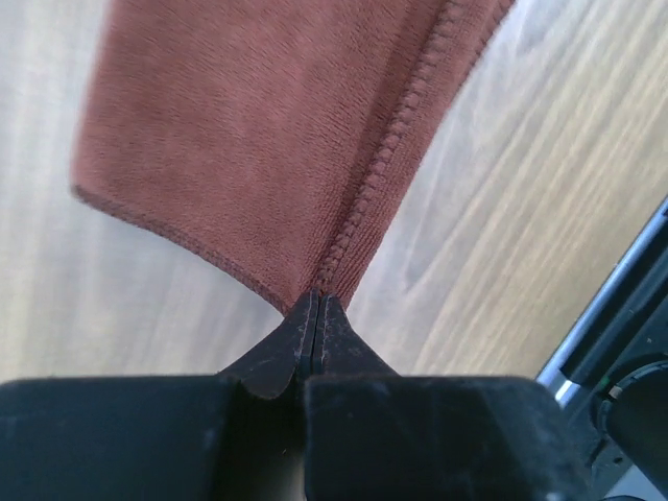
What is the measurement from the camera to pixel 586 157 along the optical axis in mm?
198

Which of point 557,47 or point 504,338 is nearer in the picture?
point 557,47

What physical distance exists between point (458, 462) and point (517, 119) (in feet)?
0.629

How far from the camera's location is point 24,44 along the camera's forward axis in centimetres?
15.9

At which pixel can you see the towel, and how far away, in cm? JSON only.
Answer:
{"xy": [271, 136], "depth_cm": 17.9}

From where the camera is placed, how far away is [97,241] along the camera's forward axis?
19.2cm

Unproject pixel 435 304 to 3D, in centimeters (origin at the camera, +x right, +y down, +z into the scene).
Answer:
(5.4, 2.6, 22.3)

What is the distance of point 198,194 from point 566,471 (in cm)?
18.3

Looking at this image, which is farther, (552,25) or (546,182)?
(546,182)

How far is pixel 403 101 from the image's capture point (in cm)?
17.1

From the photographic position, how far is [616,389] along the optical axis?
0.780 feet

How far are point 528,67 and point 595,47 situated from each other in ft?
0.101

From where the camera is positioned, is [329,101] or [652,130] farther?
[652,130]

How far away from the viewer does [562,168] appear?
0.199 meters

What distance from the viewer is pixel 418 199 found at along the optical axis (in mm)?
199

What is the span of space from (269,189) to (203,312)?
7.6 centimetres

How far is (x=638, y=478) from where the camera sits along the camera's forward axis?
0.289 meters

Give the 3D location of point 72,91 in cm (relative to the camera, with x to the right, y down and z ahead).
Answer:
(-10.9, -6.8, 16.6)
